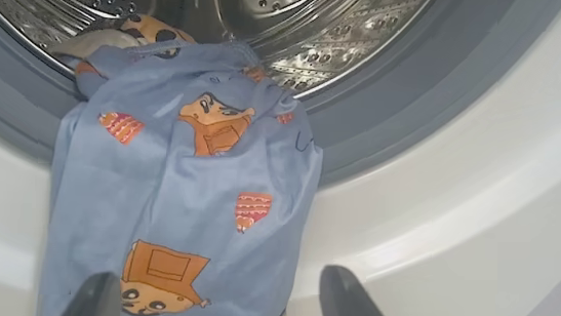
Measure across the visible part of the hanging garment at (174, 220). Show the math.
True size ≈ 12.7 cm
Endpoints: (49, 211), (302, 230)
Size in the image = √((302 − 49)² + (230 − 211)²) = 254 px
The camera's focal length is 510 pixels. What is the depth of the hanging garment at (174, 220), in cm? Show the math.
Distance = focal length × true size / size in the image = 510 × 12.7 / 254 = 25.5 cm
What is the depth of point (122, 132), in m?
0.24
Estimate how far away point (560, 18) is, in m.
0.24
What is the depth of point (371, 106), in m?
0.28
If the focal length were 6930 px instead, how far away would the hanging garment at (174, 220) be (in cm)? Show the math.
Distance = focal length × true size / size in the image = 6930 × 12.7 / 254 = 346.5 cm
